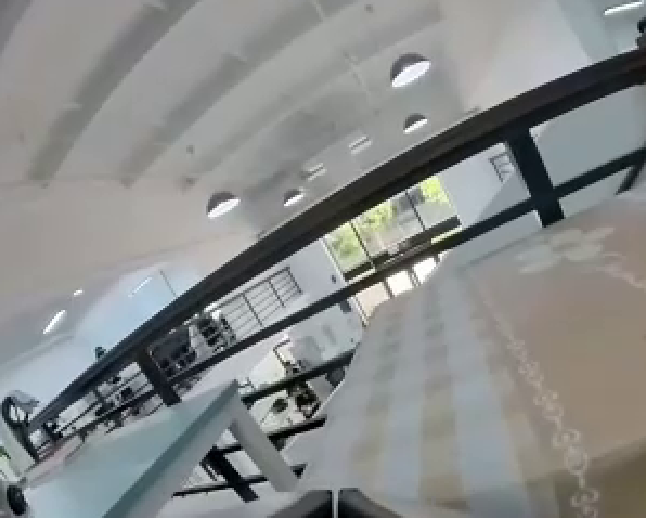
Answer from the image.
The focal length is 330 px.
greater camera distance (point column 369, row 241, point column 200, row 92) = point column 369, row 241
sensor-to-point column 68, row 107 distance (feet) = 10.1
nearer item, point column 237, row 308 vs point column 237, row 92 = point column 237, row 92
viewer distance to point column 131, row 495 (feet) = 1.3
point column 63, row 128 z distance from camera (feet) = 10.7
